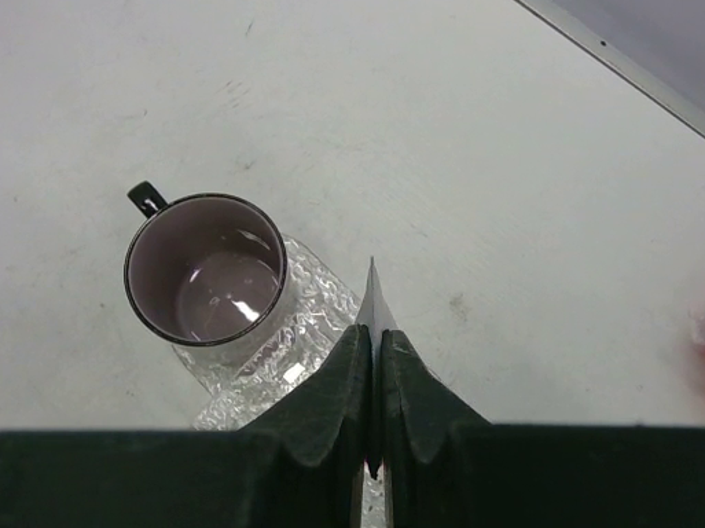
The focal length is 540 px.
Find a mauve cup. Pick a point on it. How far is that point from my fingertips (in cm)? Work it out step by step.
Where the fingertips would meet: at (374, 343), depth: about 14.9 cm
Mauve cup: at (205, 263), depth: about 37.4 cm
Forward = object depth - fingertip depth = 37.4 - 14.9 = 22.5 cm
Right of the fingertips: about -12.1 cm
Down from the fingertips: about -2.7 cm
Distance = sqrt(forward^2 + right^2 + down^2) = sqrt(22.5^2 + (-12.1)^2 + (-2.7)^2) = 25.7 cm
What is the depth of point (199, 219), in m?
0.328
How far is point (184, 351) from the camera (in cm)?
36.9
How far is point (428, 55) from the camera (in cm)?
46.2
